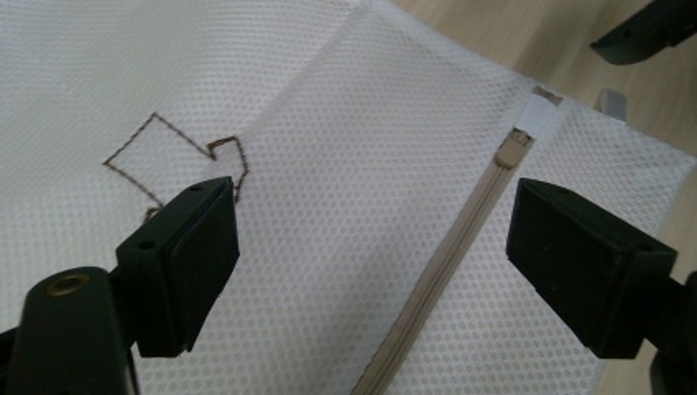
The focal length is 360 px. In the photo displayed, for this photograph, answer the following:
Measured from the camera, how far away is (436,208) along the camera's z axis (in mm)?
172

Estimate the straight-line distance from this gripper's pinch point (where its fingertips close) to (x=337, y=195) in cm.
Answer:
6.2

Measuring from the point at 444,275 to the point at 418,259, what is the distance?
0.045 feet

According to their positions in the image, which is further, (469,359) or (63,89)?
(63,89)

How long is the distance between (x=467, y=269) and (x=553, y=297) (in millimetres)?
78

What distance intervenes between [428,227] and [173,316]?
12.2 centimetres

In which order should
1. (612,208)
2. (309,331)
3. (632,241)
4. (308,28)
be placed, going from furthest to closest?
(308,28) > (612,208) > (309,331) > (632,241)

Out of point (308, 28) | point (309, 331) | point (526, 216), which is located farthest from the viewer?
point (308, 28)

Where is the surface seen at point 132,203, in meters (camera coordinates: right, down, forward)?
(-0.100, 0.003, 0.165)

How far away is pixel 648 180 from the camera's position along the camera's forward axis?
0.186 meters

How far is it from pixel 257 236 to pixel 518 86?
16.5 cm

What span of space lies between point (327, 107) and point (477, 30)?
0.109 meters

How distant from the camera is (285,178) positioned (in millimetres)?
173

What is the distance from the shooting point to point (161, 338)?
2.80 inches

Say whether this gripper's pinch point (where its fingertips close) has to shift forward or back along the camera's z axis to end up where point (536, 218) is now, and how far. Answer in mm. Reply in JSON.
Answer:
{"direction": "back", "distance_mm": 21}

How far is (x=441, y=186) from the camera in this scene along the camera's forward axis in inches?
6.94

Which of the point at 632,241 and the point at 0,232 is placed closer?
the point at 632,241

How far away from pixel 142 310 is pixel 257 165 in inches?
4.38

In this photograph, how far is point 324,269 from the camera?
0.523 ft

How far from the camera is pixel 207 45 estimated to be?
0.198 m

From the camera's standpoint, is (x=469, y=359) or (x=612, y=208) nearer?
(x=469, y=359)

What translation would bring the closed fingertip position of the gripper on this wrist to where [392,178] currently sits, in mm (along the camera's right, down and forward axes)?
(11, -11, 65)

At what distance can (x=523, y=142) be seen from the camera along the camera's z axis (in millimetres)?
188

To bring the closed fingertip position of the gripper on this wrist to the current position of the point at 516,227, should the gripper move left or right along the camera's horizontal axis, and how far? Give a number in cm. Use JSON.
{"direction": "right", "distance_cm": 3.7}

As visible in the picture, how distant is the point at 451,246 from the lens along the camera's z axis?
6.56 inches

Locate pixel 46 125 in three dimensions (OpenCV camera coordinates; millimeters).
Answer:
(-150, -36, 176)

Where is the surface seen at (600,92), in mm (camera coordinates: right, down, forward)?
(145, -60, 204)
